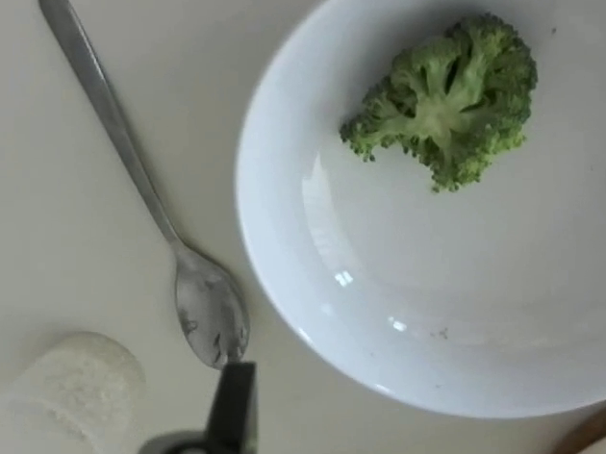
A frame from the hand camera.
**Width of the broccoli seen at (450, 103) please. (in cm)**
5.4

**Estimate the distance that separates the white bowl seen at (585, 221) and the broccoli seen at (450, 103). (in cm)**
8.3

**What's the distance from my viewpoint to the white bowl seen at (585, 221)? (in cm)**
28.8

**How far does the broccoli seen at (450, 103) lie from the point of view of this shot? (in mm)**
247

